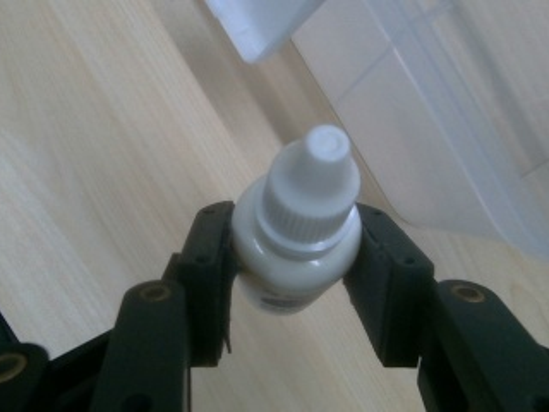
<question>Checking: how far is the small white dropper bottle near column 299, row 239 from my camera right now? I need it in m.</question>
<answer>~0.079 meters</answer>
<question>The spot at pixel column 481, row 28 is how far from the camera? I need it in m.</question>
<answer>~0.219 meters</answer>
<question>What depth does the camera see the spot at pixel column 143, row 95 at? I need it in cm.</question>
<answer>~19.8 centimeters</answer>
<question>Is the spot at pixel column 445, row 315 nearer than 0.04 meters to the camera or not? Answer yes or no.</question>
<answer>no</answer>
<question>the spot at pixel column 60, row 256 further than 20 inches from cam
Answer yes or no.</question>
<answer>no</answer>
